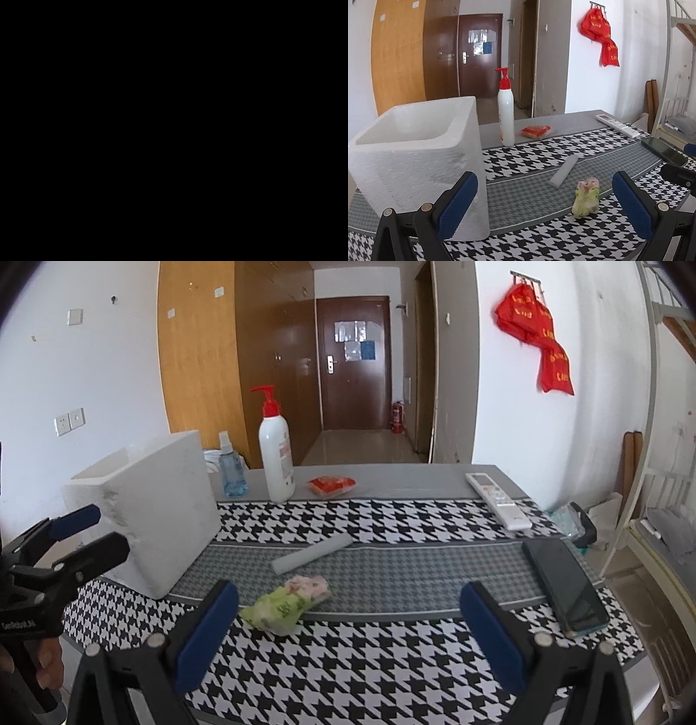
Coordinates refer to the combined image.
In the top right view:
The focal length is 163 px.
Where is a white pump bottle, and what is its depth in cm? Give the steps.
Location: (506, 110)
Endpoints: (503, 67), (508, 146)
Size in pixels = sqrt((508 - 503)**2 + (146 - 67)**2) = 79 px
True size ~ 19.6 cm
Distance = focal length * true size / size in pixels = 163 * 19.6 / 79 = 40.4 cm
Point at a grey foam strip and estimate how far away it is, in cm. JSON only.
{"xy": [564, 170], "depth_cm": 32.7}
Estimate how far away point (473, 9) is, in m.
2.741
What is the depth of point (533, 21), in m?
2.362
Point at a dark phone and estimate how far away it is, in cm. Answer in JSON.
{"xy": [665, 151], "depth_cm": 37.9}
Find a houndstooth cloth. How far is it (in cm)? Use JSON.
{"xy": [543, 253], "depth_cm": 16.8}
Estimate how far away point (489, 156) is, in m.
0.371
